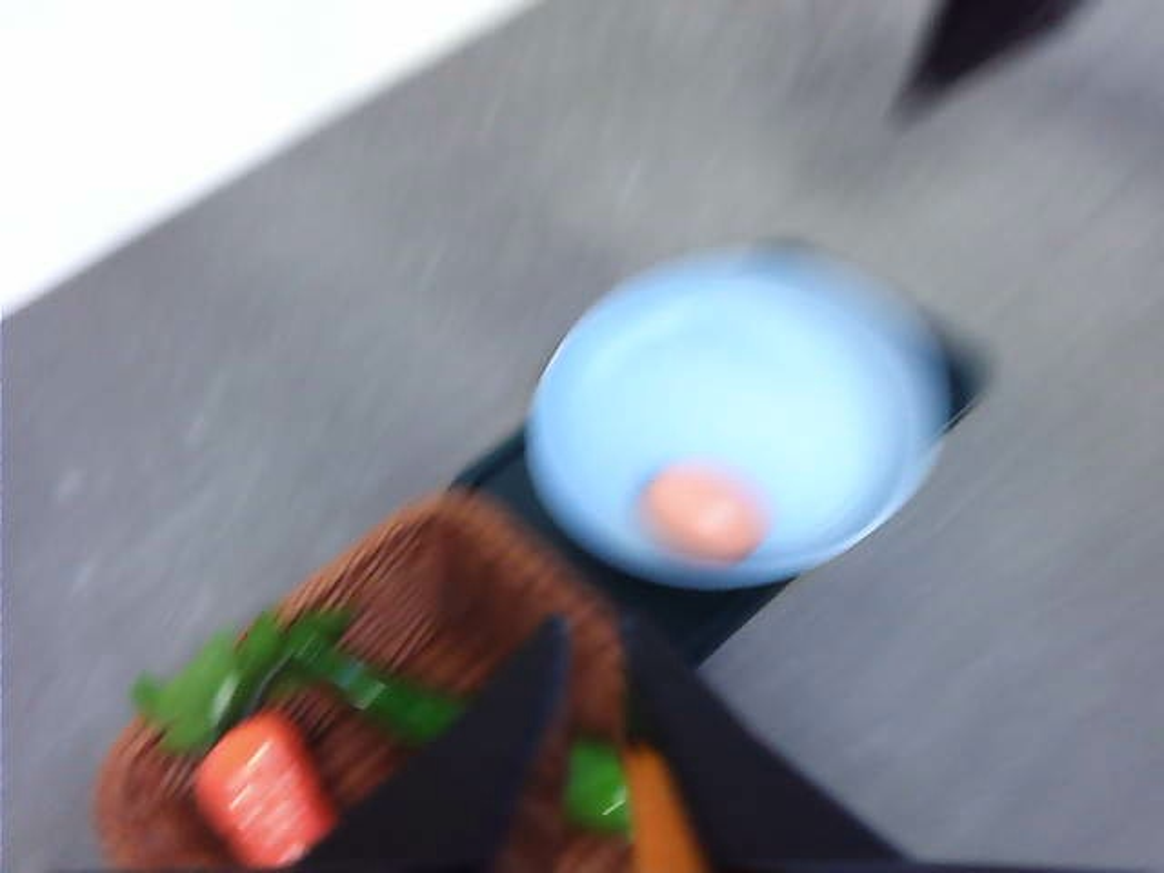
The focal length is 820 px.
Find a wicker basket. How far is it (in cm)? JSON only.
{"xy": [446, 586], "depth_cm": 39.6}
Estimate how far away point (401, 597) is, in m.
0.38
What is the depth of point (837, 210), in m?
0.54
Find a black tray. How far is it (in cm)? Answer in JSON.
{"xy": [697, 619], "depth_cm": 39.2}
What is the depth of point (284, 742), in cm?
32.5
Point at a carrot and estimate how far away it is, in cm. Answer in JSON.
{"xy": [260, 795], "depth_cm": 31.4}
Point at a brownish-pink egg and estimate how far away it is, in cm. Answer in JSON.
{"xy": [704, 513], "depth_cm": 38.6}
